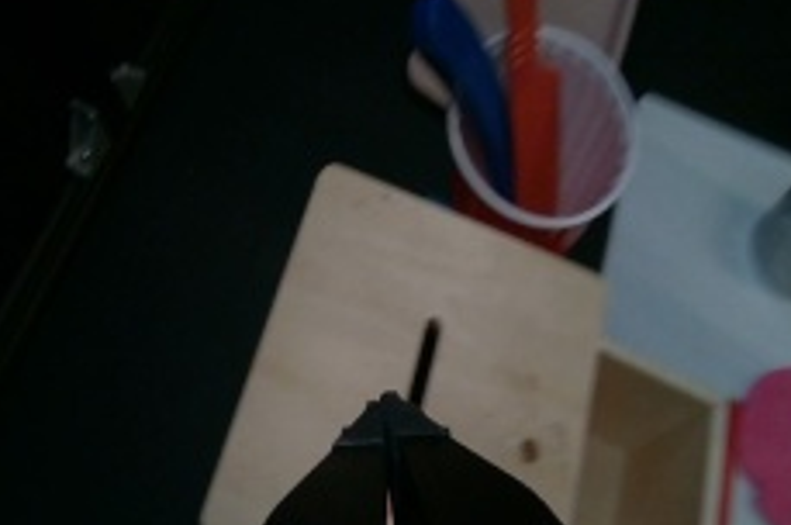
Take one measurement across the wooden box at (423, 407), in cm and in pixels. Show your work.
Physical span ≈ 22.2 cm
Edge pixels: (259, 347), (713, 513)
Span in the image = √((713 - 259)² + (513 - 347)²) = 483 px
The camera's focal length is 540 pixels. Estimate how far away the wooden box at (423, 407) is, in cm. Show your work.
Depth = focal length · physical span / span in the image = 540 · 22.2 / 483 = 24.8 cm
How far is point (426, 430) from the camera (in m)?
0.119
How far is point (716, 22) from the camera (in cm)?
43.3
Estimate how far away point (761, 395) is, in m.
0.354
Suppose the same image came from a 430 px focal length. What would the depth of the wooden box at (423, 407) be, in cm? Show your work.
Depth = focal length · physical span / span in the image = 430 · 22.2 / 483 = 19.8 cm
